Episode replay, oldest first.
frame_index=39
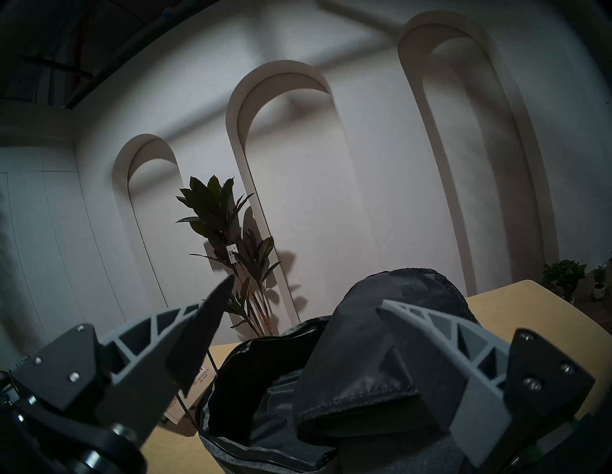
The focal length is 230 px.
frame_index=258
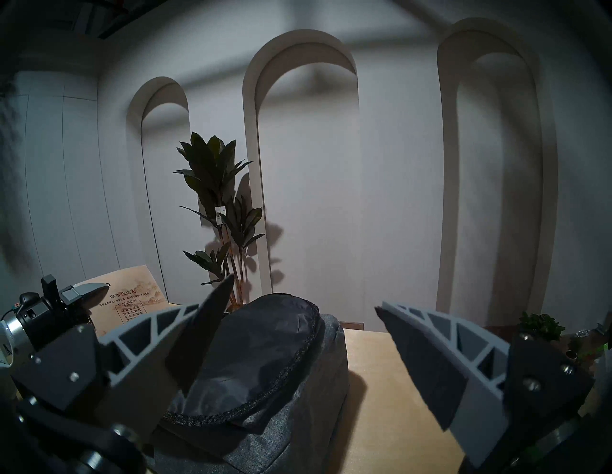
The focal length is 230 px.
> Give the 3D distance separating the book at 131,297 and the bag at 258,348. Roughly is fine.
Roughly 1 ft.
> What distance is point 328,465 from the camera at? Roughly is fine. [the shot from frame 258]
Roughly 1 ft.
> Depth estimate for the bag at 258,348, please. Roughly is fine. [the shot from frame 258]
Roughly 1 ft.
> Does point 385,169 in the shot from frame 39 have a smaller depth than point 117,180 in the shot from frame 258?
Yes.
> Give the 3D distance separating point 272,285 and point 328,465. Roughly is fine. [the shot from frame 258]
Roughly 6 ft.
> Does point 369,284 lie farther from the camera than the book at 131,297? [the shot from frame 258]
Yes.
